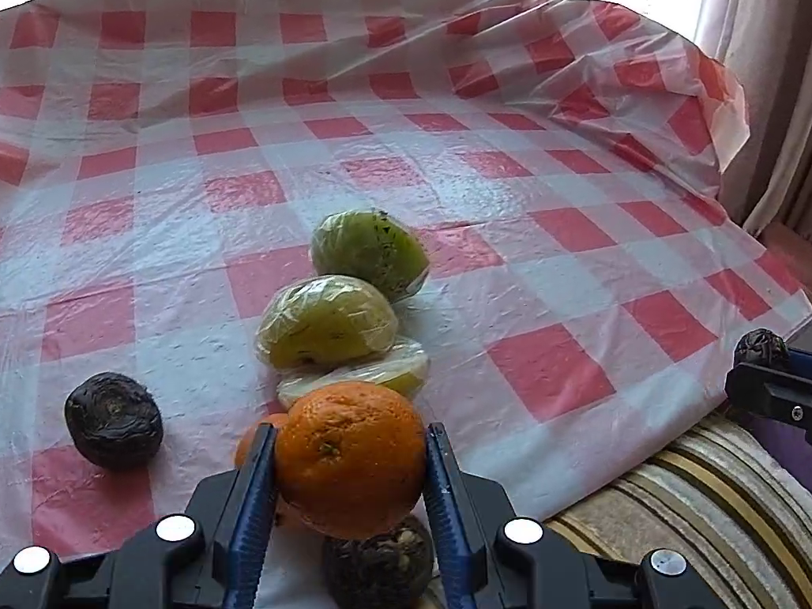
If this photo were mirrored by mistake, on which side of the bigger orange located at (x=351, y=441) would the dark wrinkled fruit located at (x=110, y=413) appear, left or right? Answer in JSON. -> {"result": "right"}
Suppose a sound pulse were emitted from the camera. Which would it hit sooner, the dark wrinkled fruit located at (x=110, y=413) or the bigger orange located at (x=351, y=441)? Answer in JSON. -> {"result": "the bigger orange"}
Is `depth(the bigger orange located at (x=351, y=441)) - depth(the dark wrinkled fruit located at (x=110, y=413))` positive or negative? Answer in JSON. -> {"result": "negative"}
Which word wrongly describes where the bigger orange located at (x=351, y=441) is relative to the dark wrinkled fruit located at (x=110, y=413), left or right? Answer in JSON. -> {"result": "left"}
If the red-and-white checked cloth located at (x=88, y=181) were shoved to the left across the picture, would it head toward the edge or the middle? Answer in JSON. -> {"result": "the edge"}
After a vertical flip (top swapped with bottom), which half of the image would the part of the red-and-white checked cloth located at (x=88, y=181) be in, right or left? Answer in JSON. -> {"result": "left"}
